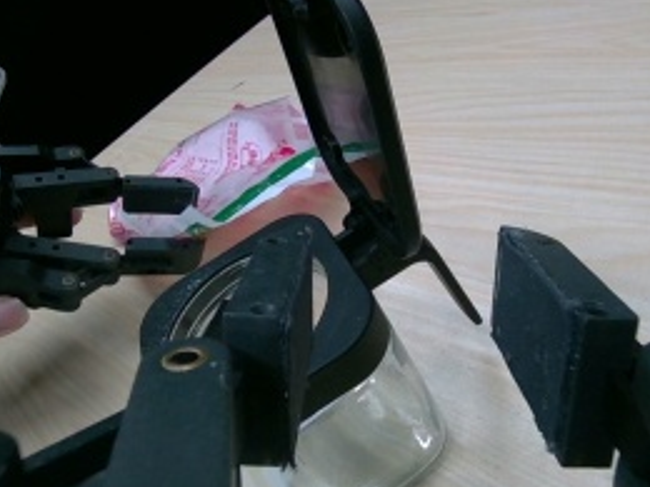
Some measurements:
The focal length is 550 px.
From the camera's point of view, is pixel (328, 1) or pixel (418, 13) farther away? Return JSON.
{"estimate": "pixel (418, 13)"}
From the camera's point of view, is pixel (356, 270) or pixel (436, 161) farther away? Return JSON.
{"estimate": "pixel (436, 161)"}
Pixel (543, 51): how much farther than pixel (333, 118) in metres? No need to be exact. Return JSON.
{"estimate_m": 0.20}
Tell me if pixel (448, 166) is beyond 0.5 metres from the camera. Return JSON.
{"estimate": false}
